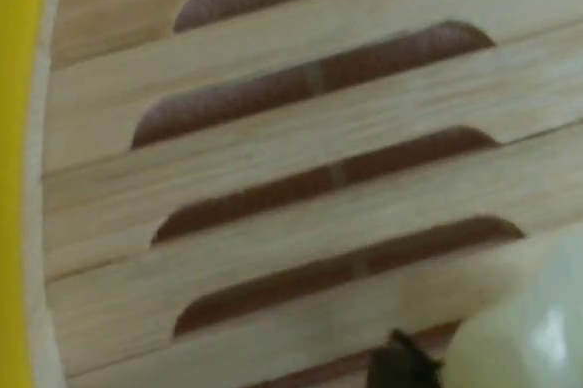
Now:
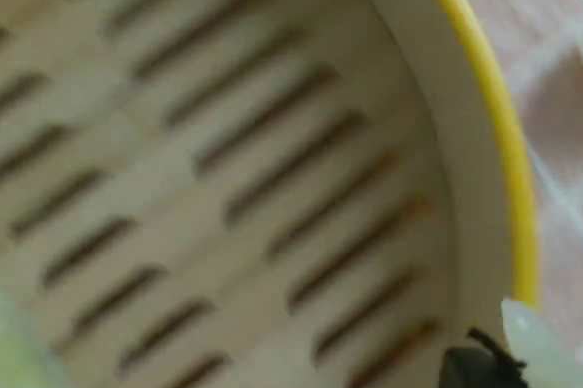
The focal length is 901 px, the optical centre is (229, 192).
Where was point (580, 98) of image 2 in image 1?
out of view
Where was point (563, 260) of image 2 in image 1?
out of view
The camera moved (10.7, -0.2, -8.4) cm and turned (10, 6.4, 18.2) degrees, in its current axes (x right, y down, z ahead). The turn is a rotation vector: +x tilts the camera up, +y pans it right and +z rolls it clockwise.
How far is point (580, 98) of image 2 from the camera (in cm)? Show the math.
Match in image 1: out of view, so can't triangulate
Depth: about 32.2 cm
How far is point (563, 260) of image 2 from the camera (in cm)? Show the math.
Match in image 1: out of view, so can't triangulate
Depth: about 31.0 cm
